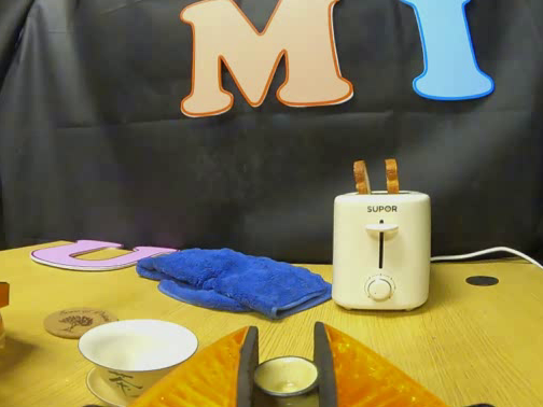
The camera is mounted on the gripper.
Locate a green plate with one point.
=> I can't tell, because I don't see any green plate.
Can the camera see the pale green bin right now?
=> No.
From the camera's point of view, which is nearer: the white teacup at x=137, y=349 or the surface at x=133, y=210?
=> The white teacup at x=137, y=349.
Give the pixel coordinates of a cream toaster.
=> x=380, y=248
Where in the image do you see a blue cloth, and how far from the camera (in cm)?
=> x=236, y=279, 51.1 cm
